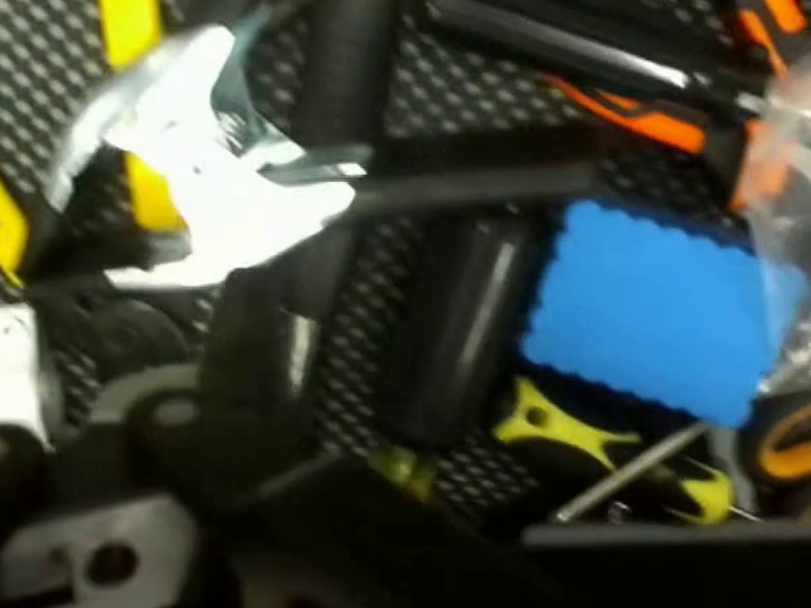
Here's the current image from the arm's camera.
The blue block: how wide? (Unit: m) Answer in JSON.
Answer: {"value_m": 0.063}
please estimate depth for the blue block
(Unit: m) Answer in JSON.
Answer: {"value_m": 0.257}
